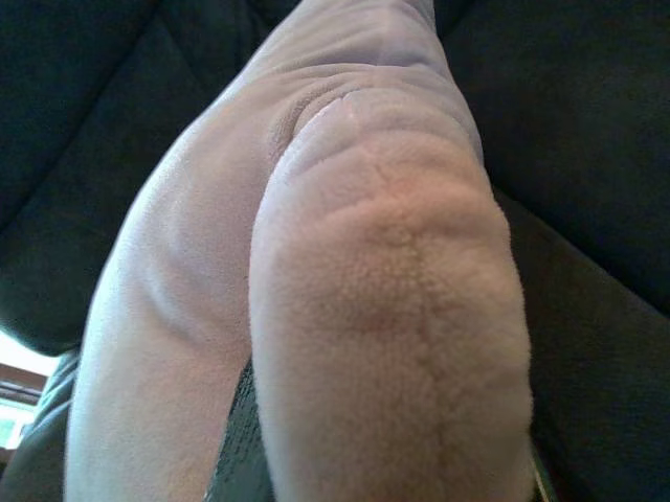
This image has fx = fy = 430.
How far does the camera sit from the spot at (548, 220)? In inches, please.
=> ~11.9 inches.
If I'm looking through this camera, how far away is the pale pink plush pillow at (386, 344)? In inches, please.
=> ~2.3 inches.
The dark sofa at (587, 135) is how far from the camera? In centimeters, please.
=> ~29.9 centimeters.
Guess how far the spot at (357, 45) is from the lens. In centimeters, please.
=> ~16.3 centimeters.
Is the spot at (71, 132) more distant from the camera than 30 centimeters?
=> Yes.
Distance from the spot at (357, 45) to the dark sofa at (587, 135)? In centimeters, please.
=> ~21.8 centimeters.
